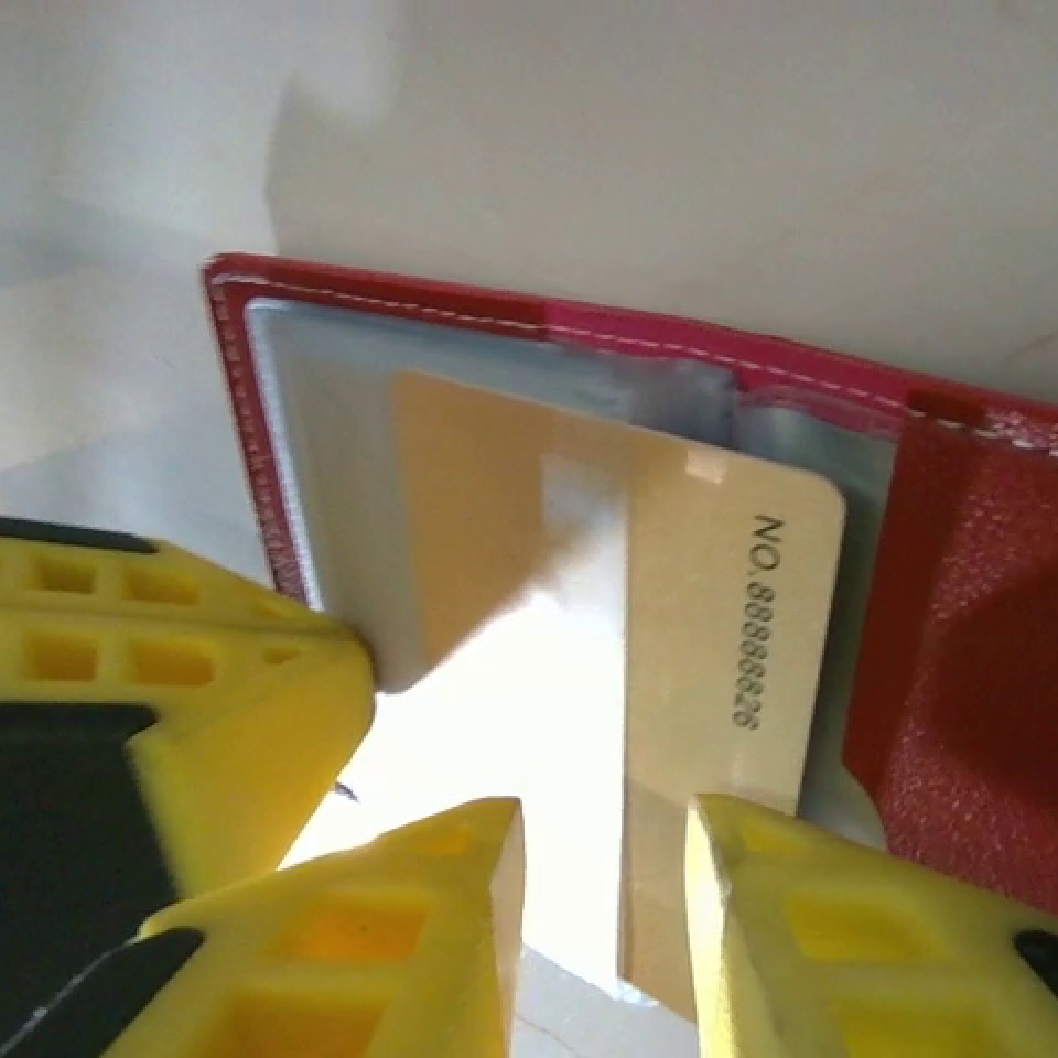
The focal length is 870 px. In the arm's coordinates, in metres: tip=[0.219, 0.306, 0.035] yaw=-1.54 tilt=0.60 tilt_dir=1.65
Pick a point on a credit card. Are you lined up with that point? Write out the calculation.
Credit card: at (633, 585)
Going straight down, the gripper lands at: (656, 783)
Gap right in the picture ≈ -0.004 m
Gap up in the picture ≈ 0.026 m
Picture right, in the arm's axes = (cos(yaw), sin(yaw)) = (cos(-1.54), sin(-1.54)) = (0.031, -1.000)
Picture up, in the arm's axes = (-sin(yaw), cos(yaw)) = (1.000, 0.031)
Move = gap right × picture right + gap up × picture up = -0.004 × (0.031, -1.000) + 0.026 × (1.000, 0.031) = (0.026, 0.005) m
New position = tip + move = (0.219, 0.306) + (0.026, 0.005) = (0.245, 0.311) m
Length of the move = √(0.026² + 0.005²) = 0.026 m
Lined up (within 0.02 m)? 0.026 ≥ 0.02, so no
